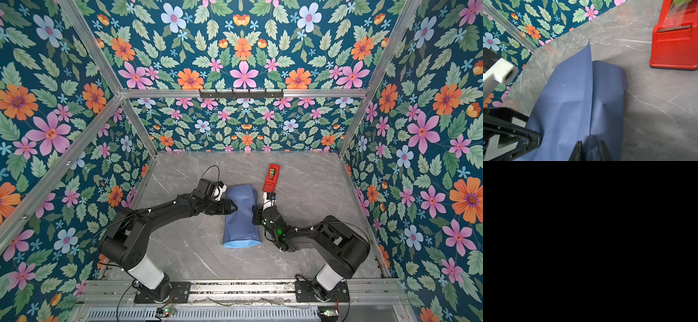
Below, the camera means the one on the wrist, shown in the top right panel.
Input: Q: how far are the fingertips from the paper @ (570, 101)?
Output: About 2.2 inches
